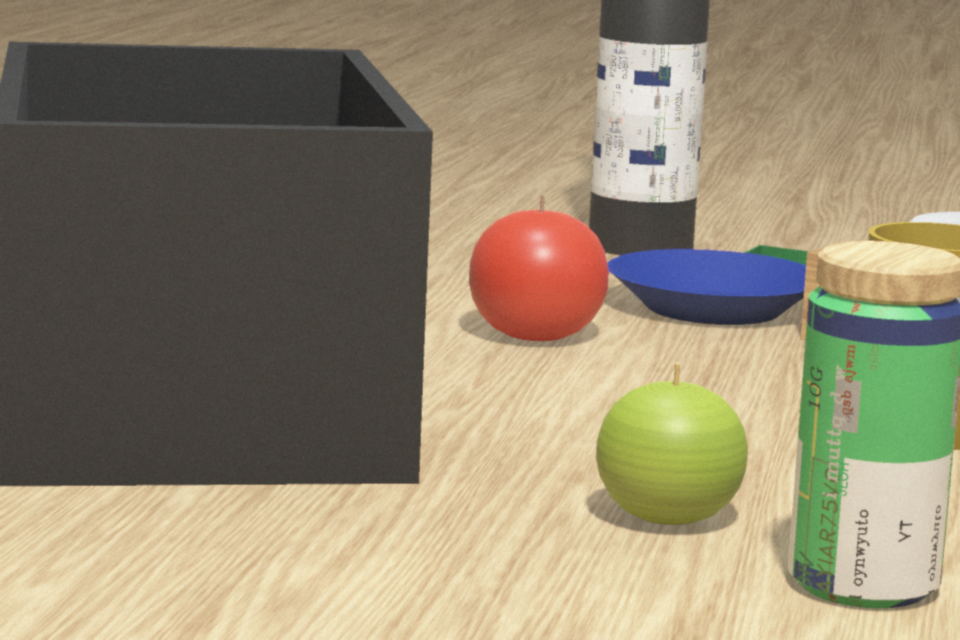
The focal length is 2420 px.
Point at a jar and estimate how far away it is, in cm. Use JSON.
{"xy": [876, 424], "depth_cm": 98.9}
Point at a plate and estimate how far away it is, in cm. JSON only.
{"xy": [711, 280], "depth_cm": 159.4}
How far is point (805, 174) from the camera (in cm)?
207.7
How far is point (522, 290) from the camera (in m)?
1.406
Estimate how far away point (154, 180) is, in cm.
110.2
